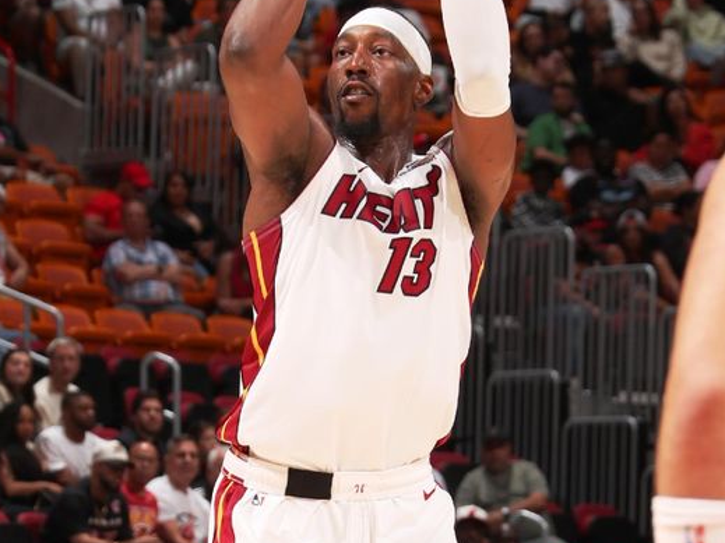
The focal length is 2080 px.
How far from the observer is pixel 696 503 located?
2.25 m

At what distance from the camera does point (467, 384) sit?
15.7m

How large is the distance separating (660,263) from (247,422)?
11.5 metres

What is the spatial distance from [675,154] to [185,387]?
5.71 meters

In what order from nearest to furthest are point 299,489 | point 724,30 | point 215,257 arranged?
point 299,489 → point 215,257 → point 724,30

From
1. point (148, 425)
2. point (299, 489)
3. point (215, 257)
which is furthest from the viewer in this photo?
point (215, 257)

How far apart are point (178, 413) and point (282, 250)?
8.71 m

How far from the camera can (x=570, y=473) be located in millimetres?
15426

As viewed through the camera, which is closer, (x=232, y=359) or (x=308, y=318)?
(x=308, y=318)

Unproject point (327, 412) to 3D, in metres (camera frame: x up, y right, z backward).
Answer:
(-0.34, -0.08, -5.07)

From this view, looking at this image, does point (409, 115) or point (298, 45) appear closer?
point (409, 115)

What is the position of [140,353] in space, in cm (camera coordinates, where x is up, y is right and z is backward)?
(-59, -160, -1501)

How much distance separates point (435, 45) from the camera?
1937 centimetres

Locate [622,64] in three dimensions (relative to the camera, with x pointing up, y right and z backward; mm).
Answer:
(1910, 2401, -19259)

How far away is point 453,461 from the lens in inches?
577

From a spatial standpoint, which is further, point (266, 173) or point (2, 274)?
point (2, 274)

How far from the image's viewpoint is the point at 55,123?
1779 cm

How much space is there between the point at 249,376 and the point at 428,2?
14.8 metres

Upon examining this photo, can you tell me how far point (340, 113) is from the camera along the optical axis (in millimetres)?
5506

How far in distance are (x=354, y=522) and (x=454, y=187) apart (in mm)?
951

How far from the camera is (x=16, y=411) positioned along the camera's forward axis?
40.6 ft

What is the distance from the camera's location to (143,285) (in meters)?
15.4

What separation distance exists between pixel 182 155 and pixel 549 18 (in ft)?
14.5
